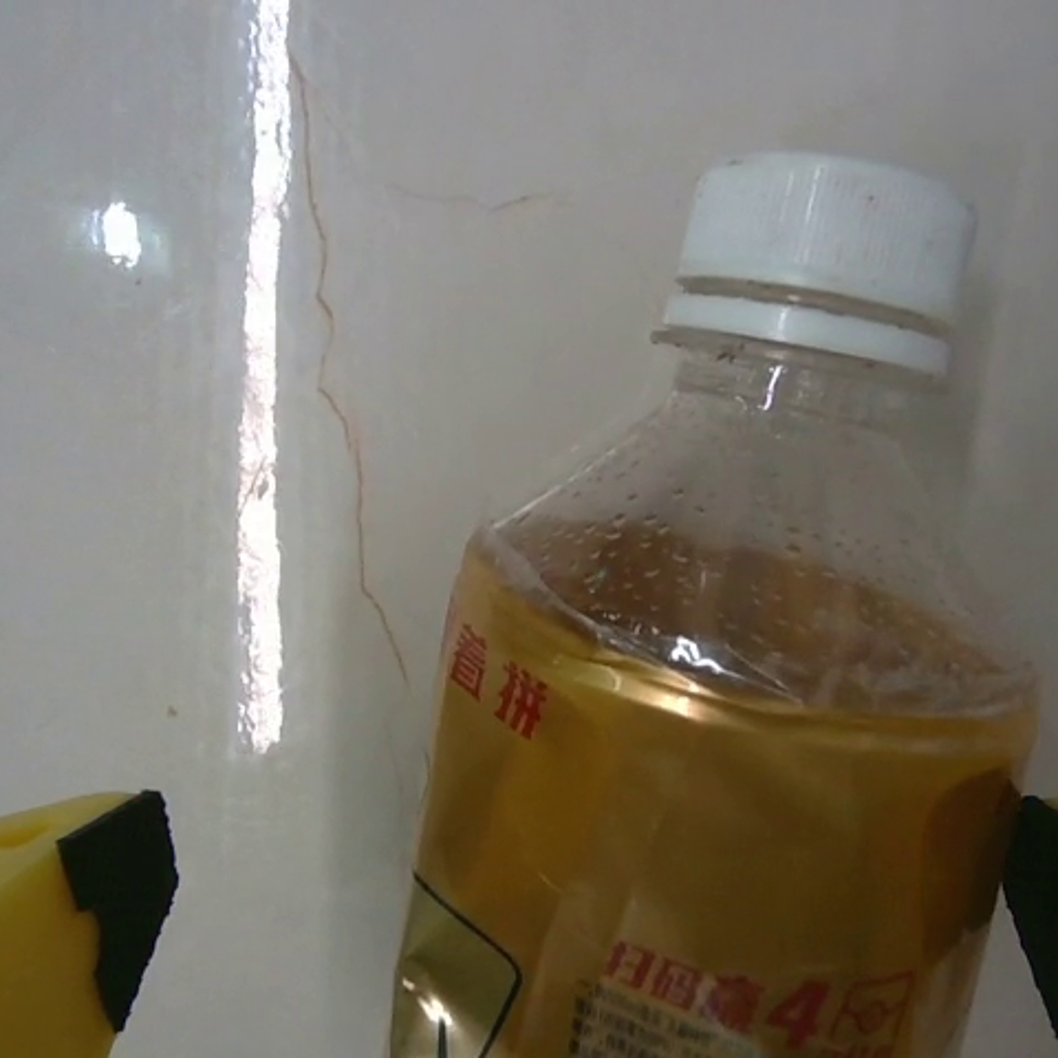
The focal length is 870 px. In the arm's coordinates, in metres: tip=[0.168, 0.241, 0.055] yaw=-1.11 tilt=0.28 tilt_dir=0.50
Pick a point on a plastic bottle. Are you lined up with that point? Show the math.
Plastic bottle: pixel (737, 728)
Going straight down, the gripper lands at: (589, 838)
Error right in the image: about 0.012 m
Error up in the image: about 0.021 m
Image right, in the arm's axes = (cos(yaw), sin(yaw)) = (cos(-1.11), sin(-1.11)) = (0.445, -0.896)
Image up, in the arm's axes = (-sin(yaw), cos(yaw)) = (0.896, 0.445)
Move = error right * image right + error up * image up = 0.012 * (0.445, -0.896) + 0.021 * (0.896, 0.445) = (0.024, -0.001) m
Target = tip + move = (0.168, 0.241) + (0.024, -0.001) = (0.192, 0.240) m
Length of the move = sqrt(0.024^2 + (-0.001)^2) = 0.024 m
Lined up (within 0.02 m)? 0.024 >= 0.02, so no
